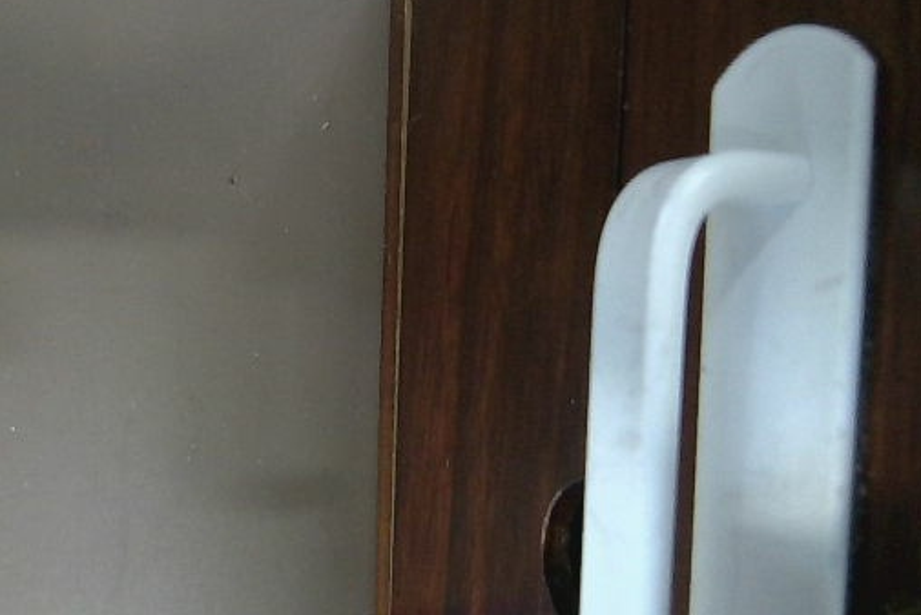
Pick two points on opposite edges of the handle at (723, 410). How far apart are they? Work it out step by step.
Physical size ~ 3.9 cm
Endpoints: (590, 403), (854, 417)
Apparent size = sqrt((854 - 590)**2 + (417 - 403)**2) = 264 px
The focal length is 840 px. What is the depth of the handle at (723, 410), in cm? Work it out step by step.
Depth = focal length * physical size / apparent size = 840 * 3.9 / 264 = 12.4 cm
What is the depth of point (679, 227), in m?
0.12
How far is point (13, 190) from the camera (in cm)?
23.9
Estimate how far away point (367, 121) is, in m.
0.28
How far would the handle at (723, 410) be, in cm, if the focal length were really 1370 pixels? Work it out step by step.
Depth = focal length * physical size / apparent size = 1370 * 3.9 / 264 = 20.2 cm
